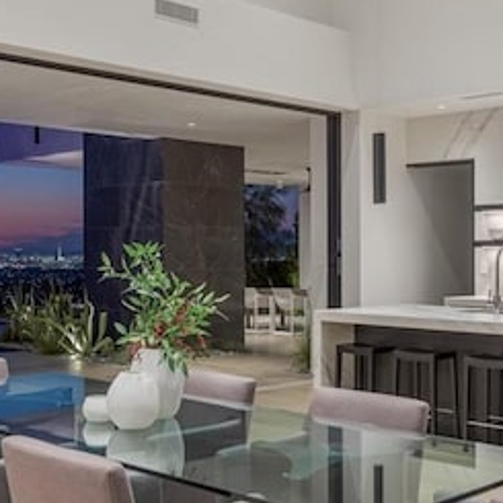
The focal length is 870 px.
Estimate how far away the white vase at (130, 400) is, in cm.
297.7
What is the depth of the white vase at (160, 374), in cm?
312.1
